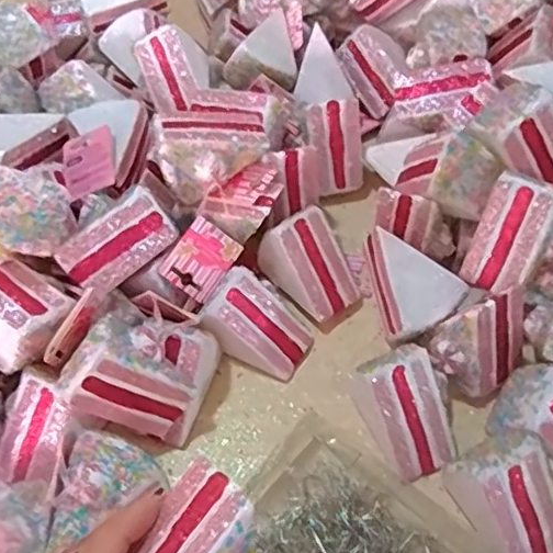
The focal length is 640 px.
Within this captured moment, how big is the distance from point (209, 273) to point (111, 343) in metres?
0.118

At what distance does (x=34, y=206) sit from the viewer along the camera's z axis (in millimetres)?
458

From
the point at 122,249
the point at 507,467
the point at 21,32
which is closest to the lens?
the point at 507,467

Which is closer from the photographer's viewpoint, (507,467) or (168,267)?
(507,467)

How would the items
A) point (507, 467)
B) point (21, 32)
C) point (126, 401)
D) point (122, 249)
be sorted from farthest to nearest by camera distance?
point (21, 32)
point (122, 249)
point (126, 401)
point (507, 467)

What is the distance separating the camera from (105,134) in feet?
1.786

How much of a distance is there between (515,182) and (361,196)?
18.7 cm

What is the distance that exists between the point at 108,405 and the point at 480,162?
34.6 cm

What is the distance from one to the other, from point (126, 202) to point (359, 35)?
1.127 feet

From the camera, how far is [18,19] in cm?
62.6

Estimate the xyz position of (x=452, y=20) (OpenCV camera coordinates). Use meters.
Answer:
(0.170, -0.247, 0.631)

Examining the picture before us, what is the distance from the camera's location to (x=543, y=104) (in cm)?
50.1

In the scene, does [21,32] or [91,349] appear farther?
[21,32]

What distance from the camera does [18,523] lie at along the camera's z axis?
1.338 feet

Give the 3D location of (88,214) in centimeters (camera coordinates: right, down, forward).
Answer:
(-15.0, -4.9, 51.0)

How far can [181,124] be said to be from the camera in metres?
0.537

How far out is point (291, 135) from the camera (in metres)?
0.642

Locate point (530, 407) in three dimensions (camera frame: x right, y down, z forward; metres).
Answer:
(0.176, 0.091, 0.441)

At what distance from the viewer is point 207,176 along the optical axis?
0.523 metres

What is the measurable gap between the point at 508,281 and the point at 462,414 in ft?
0.366

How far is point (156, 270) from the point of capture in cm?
52.2

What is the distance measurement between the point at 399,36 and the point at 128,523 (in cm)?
62.6

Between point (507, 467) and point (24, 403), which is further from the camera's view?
point (24, 403)
